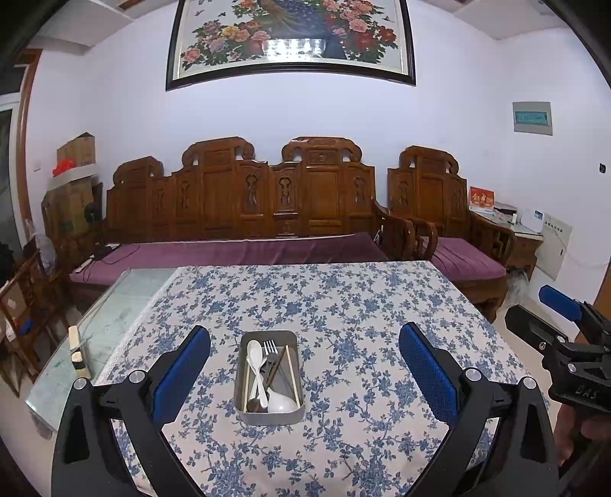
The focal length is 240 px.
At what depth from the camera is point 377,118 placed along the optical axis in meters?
1.340

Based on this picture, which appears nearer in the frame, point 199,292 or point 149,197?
point 199,292

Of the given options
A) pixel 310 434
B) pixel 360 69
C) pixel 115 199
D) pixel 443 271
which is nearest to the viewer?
pixel 310 434

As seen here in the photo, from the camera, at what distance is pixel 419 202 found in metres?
1.504

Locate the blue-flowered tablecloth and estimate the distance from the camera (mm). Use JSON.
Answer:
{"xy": [344, 314], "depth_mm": 641}

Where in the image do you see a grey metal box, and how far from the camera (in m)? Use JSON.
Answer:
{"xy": [269, 415], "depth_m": 0.322}

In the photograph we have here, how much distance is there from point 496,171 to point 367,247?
4.741 ft

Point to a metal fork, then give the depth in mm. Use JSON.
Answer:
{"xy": [270, 350], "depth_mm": 508}

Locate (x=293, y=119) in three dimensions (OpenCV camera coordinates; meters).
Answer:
(-0.079, -0.916, 1.341)

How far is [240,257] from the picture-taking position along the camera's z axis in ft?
4.022

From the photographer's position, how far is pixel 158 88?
114.0cm

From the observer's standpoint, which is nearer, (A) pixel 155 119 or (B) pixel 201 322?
(B) pixel 201 322

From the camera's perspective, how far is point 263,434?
1.064ft

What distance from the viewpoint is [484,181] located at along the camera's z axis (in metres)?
1.445

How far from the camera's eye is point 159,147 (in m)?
1.342

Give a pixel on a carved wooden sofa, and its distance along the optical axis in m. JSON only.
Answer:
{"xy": [244, 198], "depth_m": 1.461}

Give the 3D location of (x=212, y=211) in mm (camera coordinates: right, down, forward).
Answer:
(-618, -327, 1465)

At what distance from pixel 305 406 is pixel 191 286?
0.580 m

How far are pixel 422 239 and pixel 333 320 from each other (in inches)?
30.15

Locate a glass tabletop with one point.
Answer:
(115,317)

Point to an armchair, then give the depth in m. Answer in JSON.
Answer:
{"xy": [451, 213], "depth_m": 1.505}

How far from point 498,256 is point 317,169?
135.1 centimetres

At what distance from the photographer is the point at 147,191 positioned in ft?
4.623
